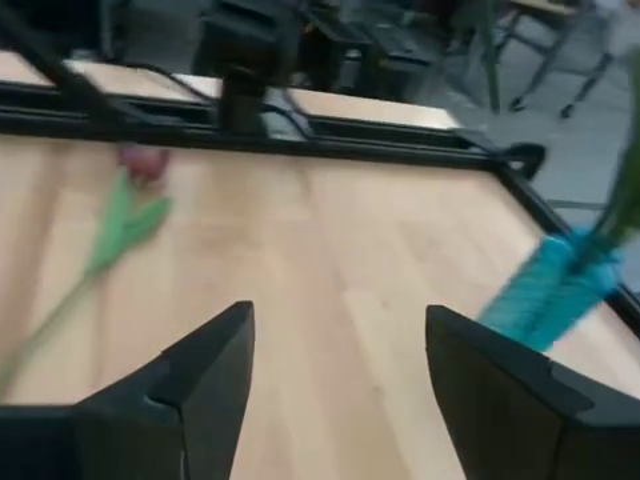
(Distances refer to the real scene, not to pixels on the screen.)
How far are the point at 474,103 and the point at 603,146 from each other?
3.427 feet

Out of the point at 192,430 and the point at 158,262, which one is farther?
the point at 158,262

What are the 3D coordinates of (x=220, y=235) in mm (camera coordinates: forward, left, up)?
(387, 91, 4)

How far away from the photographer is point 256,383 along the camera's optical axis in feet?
0.960

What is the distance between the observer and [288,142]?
0.500m

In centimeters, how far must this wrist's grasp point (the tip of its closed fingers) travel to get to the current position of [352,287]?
27.7

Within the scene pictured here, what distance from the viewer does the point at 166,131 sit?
0.451 metres

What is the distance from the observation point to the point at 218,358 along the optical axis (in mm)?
71

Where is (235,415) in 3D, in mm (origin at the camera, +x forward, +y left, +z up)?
(85, 17, -35)

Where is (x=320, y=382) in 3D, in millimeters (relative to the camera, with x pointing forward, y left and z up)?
(307, 0, -102)

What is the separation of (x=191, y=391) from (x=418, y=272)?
38.0 centimetres

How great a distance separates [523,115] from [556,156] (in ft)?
1.980

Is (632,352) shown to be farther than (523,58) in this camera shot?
No

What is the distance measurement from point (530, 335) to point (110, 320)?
30.3cm

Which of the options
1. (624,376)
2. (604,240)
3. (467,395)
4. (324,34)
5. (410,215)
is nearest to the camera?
(467,395)

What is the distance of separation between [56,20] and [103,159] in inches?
91.62

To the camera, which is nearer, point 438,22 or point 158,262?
point 158,262

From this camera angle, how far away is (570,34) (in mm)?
3114

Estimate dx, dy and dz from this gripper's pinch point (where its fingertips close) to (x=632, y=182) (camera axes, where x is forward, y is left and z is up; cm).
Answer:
(14.8, -17.6, 5.3)

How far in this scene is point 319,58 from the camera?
6.749ft

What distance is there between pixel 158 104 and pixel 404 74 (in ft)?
6.020

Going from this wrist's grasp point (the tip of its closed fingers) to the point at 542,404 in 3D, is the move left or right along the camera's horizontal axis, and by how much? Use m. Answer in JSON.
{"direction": "right", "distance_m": 0.026}

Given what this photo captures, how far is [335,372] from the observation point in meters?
0.316

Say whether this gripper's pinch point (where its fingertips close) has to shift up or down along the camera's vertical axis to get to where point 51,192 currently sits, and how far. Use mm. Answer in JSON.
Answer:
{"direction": "up", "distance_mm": 61}

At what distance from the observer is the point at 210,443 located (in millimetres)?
69

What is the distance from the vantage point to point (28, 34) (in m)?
0.364

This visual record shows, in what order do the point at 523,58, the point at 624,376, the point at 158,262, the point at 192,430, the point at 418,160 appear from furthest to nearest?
1. the point at 523,58
2. the point at 418,160
3. the point at 624,376
4. the point at 158,262
5. the point at 192,430
